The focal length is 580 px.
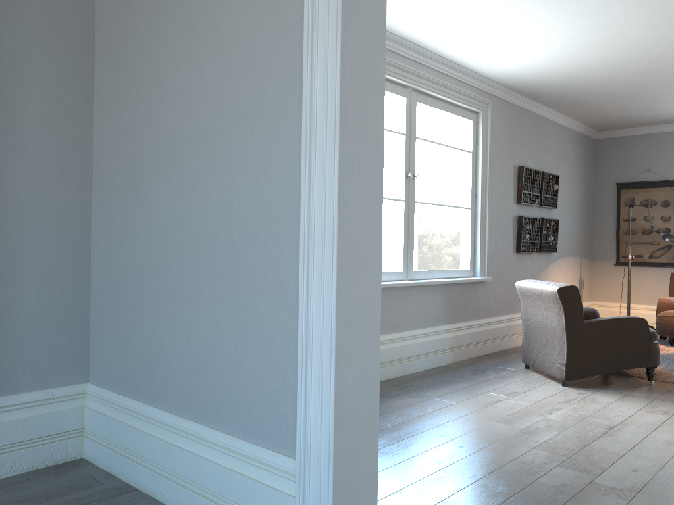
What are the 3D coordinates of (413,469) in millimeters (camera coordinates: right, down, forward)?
(364, 1050, 2769)

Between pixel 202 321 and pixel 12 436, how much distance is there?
44.7 inches

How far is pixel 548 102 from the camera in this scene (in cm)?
660

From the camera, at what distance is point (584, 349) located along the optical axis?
4512 millimetres

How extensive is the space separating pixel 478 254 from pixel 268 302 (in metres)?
4.15

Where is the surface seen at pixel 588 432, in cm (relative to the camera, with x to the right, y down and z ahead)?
(146, 107, 338)

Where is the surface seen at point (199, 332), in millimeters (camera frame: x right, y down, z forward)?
(-539, 328, 2283)

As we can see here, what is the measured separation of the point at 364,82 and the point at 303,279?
661 millimetres

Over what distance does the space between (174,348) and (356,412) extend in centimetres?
91

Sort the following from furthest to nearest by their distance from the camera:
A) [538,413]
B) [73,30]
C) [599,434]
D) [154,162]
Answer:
1. [538,413]
2. [599,434]
3. [73,30]
4. [154,162]

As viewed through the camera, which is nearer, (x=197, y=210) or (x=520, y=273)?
(x=197, y=210)

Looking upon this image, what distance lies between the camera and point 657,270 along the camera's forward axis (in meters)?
7.71

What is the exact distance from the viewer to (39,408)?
2716 millimetres

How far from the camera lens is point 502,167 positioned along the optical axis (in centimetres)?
618

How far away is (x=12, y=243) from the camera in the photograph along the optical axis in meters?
2.64

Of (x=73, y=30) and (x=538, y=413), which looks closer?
(x=73, y=30)

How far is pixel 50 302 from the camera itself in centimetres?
277

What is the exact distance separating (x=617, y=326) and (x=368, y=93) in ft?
11.7

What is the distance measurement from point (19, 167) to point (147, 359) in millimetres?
1062

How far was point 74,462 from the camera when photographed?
9.14 feet

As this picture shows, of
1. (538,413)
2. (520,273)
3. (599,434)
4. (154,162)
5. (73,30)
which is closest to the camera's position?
(154,162)

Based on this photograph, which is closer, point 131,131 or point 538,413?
point 131,131

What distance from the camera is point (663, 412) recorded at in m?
3.85
